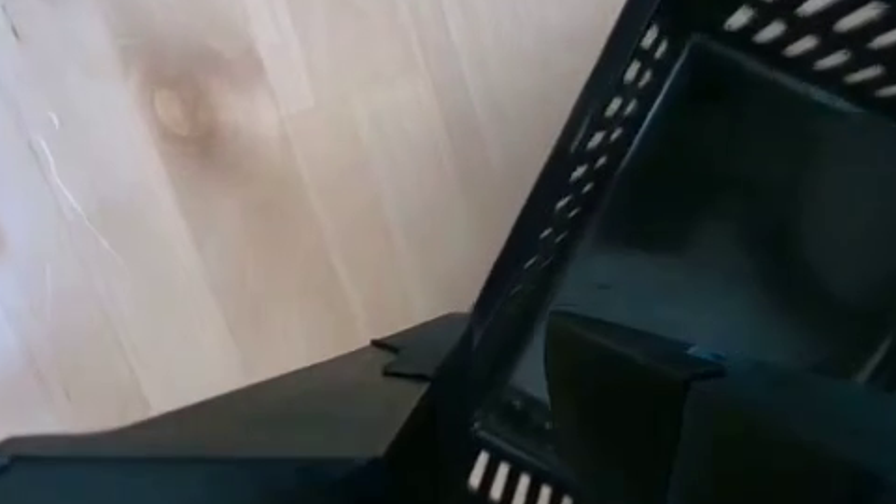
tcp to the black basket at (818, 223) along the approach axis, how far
4.2 centimetres
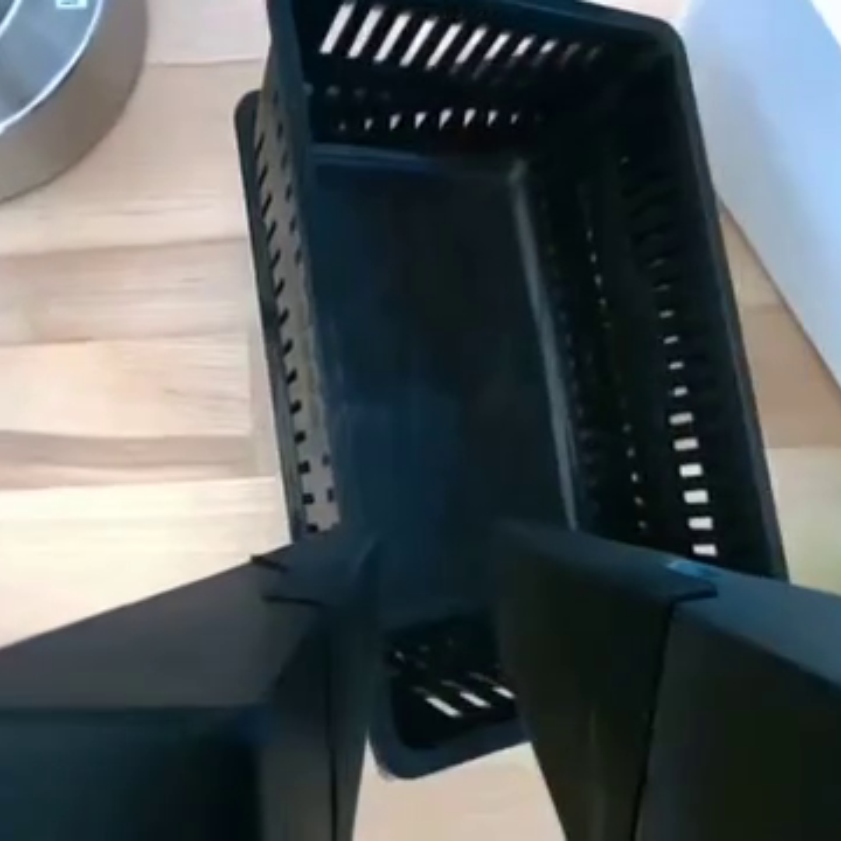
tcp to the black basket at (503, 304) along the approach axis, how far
14.8 centimetres
